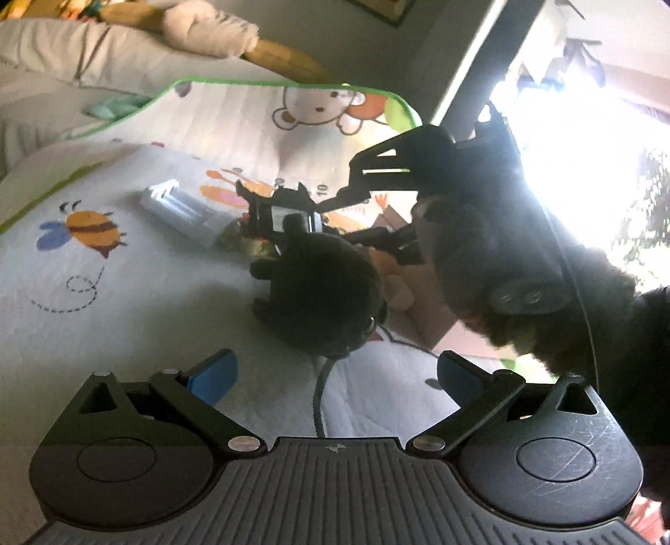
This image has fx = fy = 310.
> please estimate depth for the white battery-holder tray at 180,209
0.240 metres.
> How far are the dark plush toy at 322,293 and the white battery-holder tray at 180,209 from each other?
0.155 metres.
> The spot at pixel 204,147 is how far from the camera?
0.641 metres.
> Determine whether the spot at pixel 549,92 or the spot at pixel 99,253 is closer to the camera.
The spot at pixel 99,253.
> What's the distance to the spot at pixel 117,377 from the camera position?
0.110 metres.
> Could you figure out which of the dark plush toy at 322,293 and the spot at pixel 361,57 is farther away?
The spot at pixel 361,57.
> Estimate depth: the spot at pixel 446,19.
0.919 metres.
